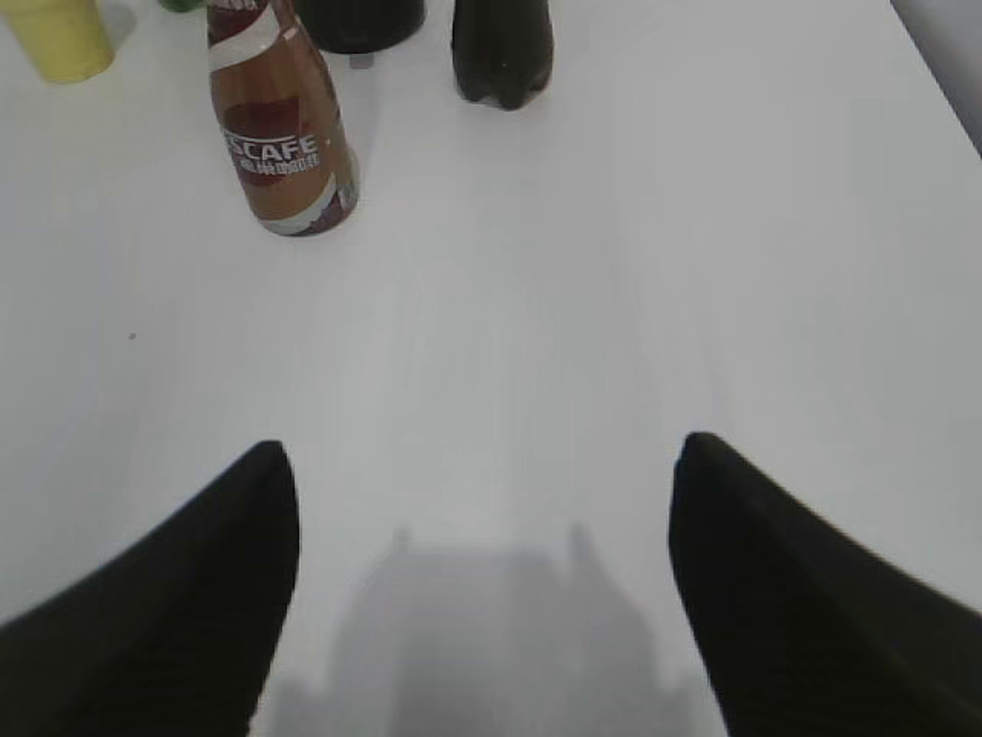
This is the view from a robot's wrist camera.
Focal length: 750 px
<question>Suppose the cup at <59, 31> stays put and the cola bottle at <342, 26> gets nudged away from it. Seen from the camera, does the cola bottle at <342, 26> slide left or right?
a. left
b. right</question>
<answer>b.</answer>
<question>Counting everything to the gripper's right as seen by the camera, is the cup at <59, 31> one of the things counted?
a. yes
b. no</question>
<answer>b.</answer>
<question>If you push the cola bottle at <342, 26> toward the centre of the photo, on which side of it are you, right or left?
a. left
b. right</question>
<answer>a.</answer>
